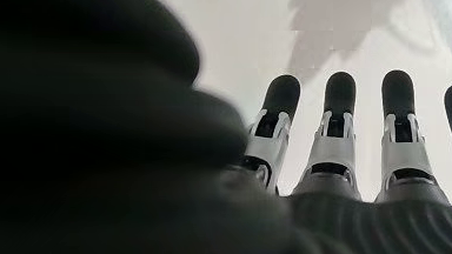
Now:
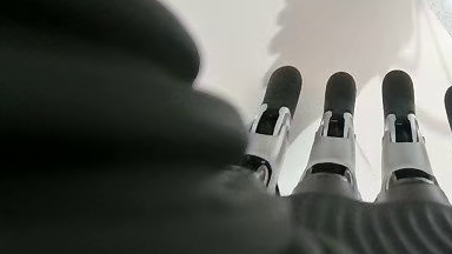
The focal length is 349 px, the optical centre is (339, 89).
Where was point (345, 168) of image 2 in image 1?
on the gripper
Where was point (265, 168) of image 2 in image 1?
on the gripper
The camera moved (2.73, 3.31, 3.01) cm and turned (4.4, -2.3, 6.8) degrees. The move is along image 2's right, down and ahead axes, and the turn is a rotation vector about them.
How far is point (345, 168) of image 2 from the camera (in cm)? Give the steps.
Same point in image 1: it moves with the camera, so can't triangulate
Estimated depth ~ 9.8 cm
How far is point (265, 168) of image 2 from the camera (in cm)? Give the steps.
Same point in image 1: it moves with the camera, so can't triangulate
Estimated depth ~ 9.4 cm
